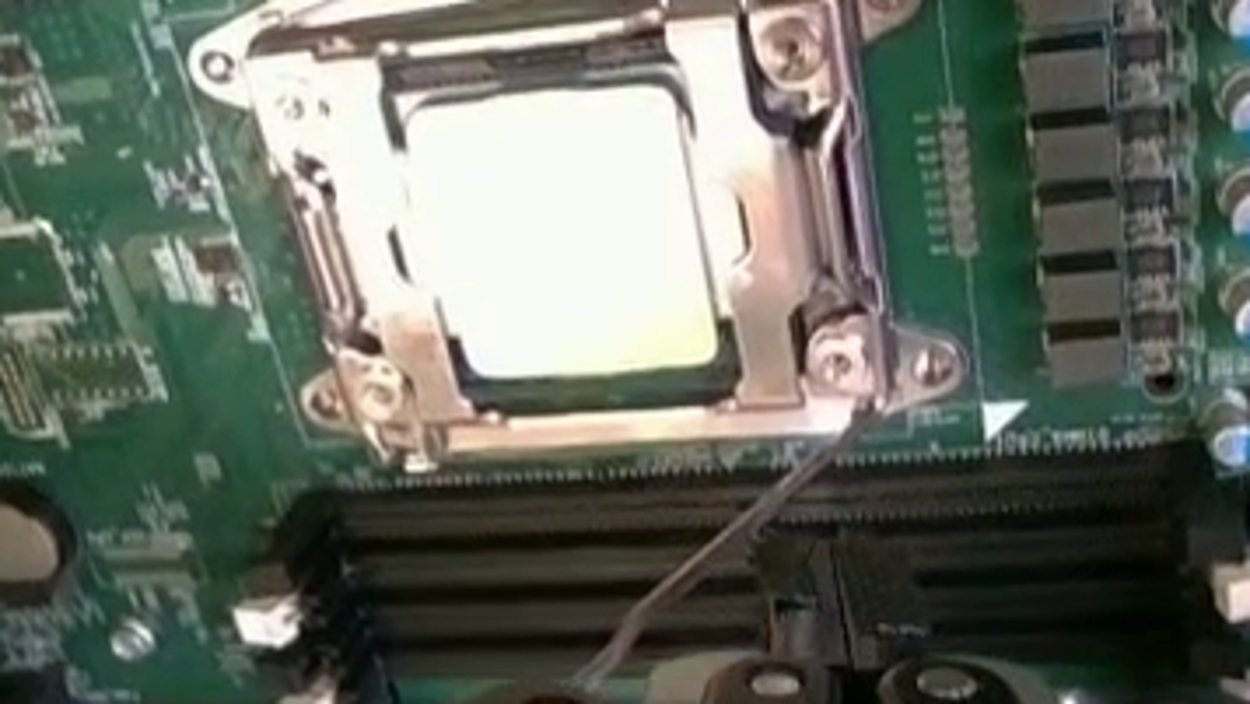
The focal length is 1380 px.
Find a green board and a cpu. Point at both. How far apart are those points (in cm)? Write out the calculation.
Green board: at (61, 138), depth ~ 20.4 cm
Cpu: at (561, 239), depth ~ 19.0 cm
Difference in the image plane ~ 7.8 cm
Depth difference = 20.4 - 19.0 = 1.4 cm
Distance = sqrt(difference in the image plane**2 + depth difference**2) = sqrt(7.8**2 + 1.4**2) = 7.9 cm
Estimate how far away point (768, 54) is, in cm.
17.6
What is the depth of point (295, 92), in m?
0.188
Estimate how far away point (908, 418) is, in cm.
20.4
